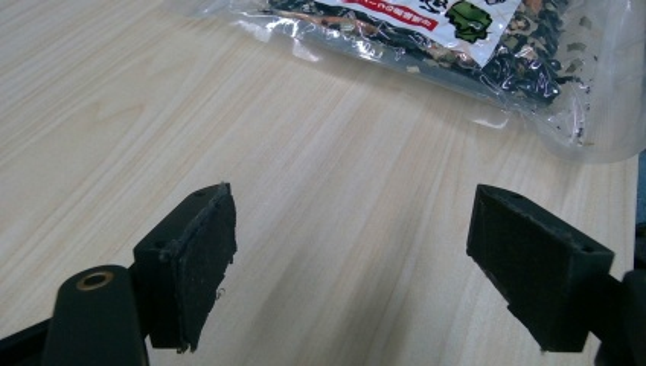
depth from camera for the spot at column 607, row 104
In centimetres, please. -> 18.5 cm.
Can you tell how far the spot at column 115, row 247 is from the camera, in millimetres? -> 136 mm.
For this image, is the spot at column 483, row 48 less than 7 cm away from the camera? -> no
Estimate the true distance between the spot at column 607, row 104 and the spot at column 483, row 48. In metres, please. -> My estimate is 0.078 m.
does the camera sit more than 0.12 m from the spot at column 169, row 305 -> no
